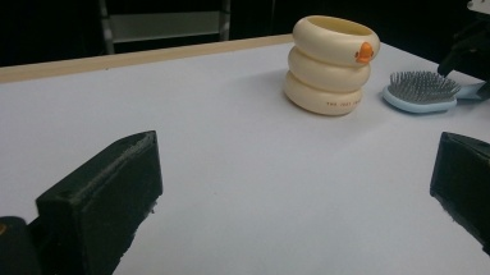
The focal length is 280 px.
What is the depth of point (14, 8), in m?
1.04
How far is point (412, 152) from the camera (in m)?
0.31
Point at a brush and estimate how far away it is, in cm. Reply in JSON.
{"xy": [421, 92], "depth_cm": 38.9}
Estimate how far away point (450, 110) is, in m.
0.42
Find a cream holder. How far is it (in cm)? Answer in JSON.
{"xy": [334, 50], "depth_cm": 29.4}
